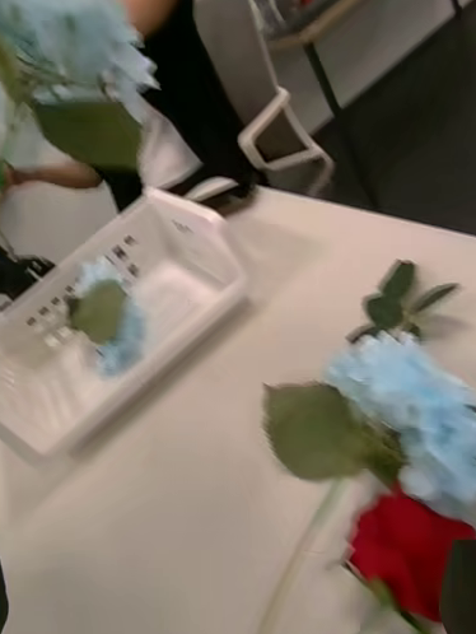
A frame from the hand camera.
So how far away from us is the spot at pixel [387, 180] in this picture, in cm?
206.3

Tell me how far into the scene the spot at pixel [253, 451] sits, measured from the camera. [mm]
483

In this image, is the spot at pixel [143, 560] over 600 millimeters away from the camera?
no

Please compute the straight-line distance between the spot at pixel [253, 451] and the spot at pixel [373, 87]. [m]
2.695

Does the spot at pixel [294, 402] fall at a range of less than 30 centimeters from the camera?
no

